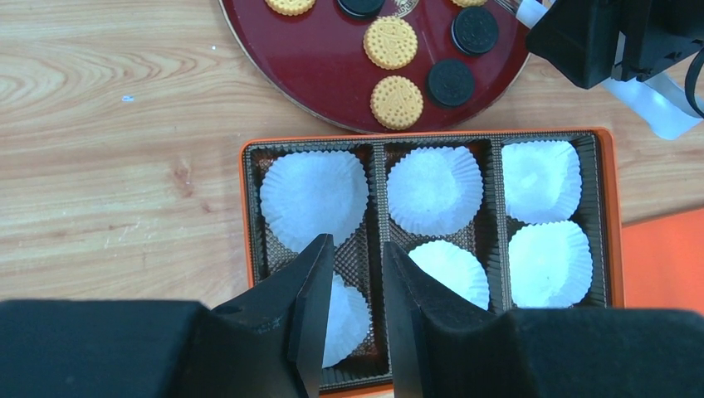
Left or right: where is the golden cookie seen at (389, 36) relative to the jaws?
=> right
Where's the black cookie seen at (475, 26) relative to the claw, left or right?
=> right
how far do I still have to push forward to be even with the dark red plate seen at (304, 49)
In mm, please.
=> 227 millimeters
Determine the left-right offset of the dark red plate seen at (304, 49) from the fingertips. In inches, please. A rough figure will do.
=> left: 2 inches
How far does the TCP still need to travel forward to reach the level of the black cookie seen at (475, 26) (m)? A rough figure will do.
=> 0.26 meters
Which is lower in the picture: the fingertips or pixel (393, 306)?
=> pixel (393, 306)
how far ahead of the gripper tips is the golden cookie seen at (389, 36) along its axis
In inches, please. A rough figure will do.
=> 9 inches
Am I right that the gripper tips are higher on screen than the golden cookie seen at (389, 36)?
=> no
